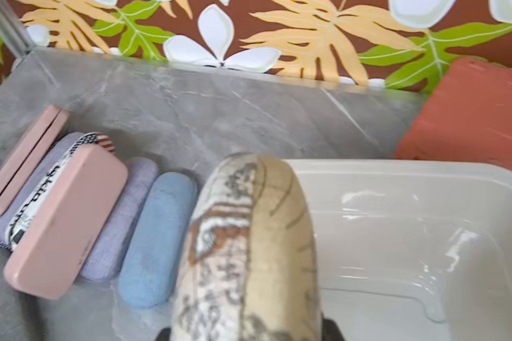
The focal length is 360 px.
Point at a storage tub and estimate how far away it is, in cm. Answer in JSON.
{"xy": [439, 220], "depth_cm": 29.1}
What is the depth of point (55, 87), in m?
0.68
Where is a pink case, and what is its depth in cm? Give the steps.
Position in the image: (46, 260)
Opposite edges: (41, 207), (95, 240)
Size in pixels = √((95 − 41)² + (240 − 207)²) = 63 px
Actual size ≈ 7.2 cm
Distance = focal length × actual size ÷ size in pixels = 360 × 7.2 ÷ 63 = 41.1 cm
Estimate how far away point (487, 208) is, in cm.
26.3
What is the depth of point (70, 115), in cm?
62.4
